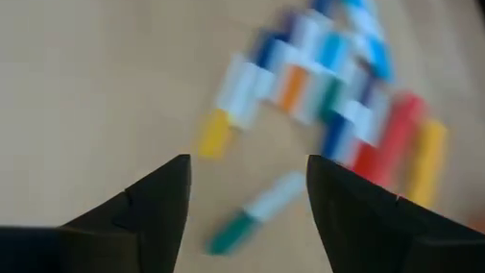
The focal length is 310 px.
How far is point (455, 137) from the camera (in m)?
0.28
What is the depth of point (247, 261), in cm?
21.5
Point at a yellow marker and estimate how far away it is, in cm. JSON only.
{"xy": [216, 136], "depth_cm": 23.5}
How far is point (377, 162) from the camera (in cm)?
24.7
